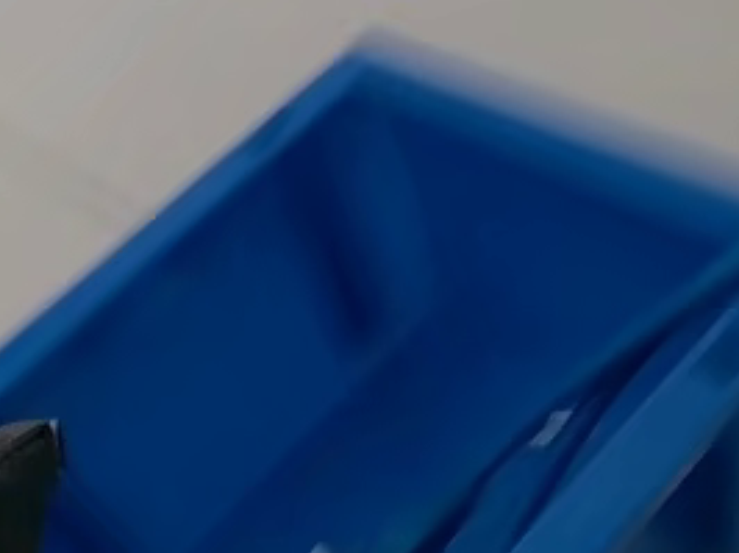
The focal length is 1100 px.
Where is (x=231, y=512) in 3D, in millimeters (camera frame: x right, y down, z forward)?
(-33, 57, 258)

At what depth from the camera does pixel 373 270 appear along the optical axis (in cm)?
26.5

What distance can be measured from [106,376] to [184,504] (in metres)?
0.040

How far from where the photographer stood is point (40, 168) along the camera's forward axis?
1.345 feet

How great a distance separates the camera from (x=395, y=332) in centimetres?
27.4

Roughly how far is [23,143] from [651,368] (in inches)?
11.83

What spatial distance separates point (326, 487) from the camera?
10.10 inches

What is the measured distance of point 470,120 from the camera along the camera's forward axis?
0.229 meters

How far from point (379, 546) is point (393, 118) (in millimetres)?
95

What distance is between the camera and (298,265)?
0.252 metres

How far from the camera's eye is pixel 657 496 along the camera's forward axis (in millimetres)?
158

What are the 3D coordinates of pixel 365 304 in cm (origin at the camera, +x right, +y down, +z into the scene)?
(-0.1, 0.7, 26.7)

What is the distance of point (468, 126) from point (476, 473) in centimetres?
7.5

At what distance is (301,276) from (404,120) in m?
0.043

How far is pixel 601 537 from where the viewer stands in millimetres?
155

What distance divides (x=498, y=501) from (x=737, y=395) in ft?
0.270

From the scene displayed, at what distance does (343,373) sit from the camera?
0.885 feet

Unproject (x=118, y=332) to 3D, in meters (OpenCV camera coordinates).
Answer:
(-0.053, 0.012, 0.227)
